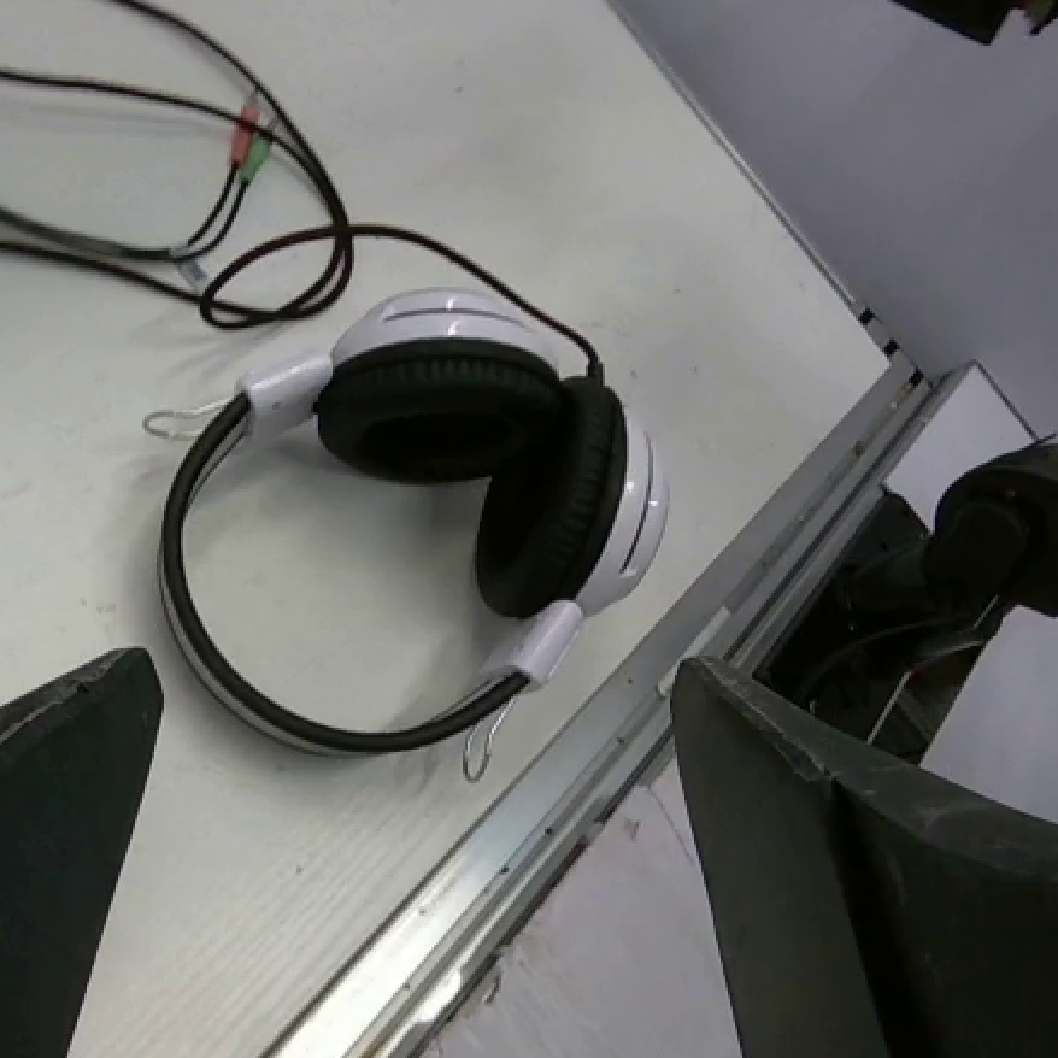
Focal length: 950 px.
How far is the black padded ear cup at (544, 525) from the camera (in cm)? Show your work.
Actual size ≈ 9.6 cm
Endpoints: (519, 616), (586, 382)
Size in the image = √((586 - 519)² + (616 - 382)²) = 243 px
Distance = focal length × actual size / size in the image = 950 × 9.6 / 243 = 37.5 cm
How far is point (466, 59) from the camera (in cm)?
55.7
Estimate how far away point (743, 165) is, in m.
0.67
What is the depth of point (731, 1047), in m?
0.41
